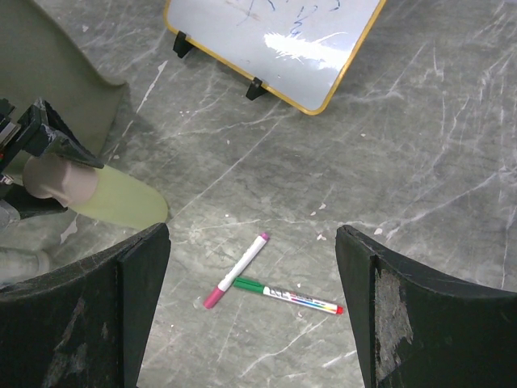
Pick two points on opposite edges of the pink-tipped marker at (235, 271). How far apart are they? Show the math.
True span ≈ 12.3 cm
Endpoints: (205, 307), (267, 234)
Apparent span = √((267 − 205)² + (307 − 234)²) = 96 px
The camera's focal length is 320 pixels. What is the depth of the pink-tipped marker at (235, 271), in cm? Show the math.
Depth = focal length × true span ÷ apparent span = 320 × 12.3 ÷ 96 = 41.0 cm
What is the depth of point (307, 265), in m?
0.411
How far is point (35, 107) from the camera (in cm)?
24.3
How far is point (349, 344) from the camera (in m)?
0.383
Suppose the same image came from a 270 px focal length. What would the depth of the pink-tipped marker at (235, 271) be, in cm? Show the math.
Depth = focal length × true span ÷ apparent span = 270 × 12.3 ÷ 96 = 34.6 cm
